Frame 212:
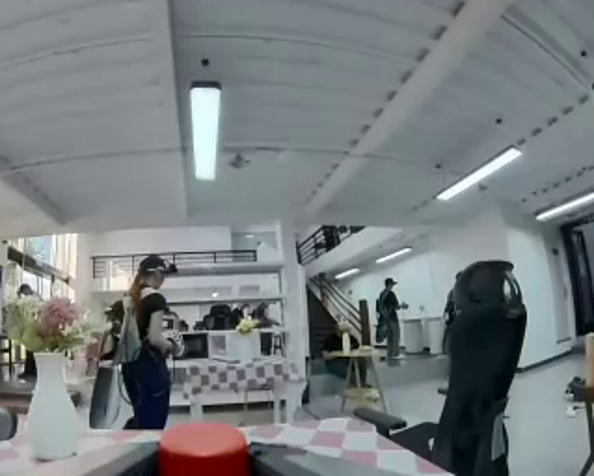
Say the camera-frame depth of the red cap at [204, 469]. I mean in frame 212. 0.07 metres.
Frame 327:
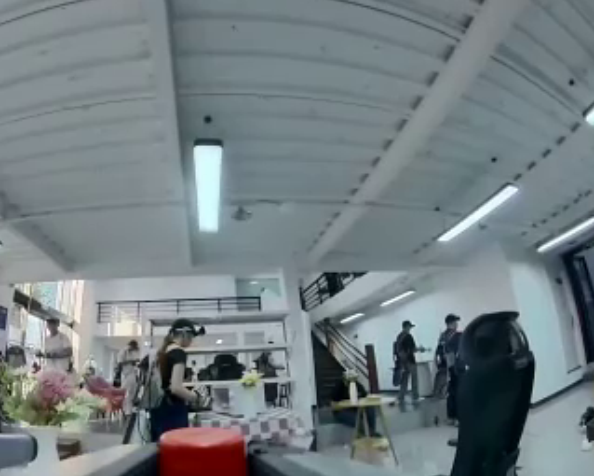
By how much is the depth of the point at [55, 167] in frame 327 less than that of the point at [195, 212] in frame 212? 2.16 metres.
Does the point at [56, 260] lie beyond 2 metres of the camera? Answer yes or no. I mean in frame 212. Yes.
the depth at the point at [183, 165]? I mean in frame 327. 2.30 metres.
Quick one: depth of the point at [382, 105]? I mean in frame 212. 2.79 metres.
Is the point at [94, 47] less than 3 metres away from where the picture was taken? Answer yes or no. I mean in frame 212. Yes.
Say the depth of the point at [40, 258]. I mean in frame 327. 3.22 metres.
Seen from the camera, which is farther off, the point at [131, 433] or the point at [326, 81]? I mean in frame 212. The point at [326, 81].
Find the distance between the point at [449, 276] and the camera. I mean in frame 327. 5.06 metres.
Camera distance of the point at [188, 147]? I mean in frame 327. 2.34 metres.
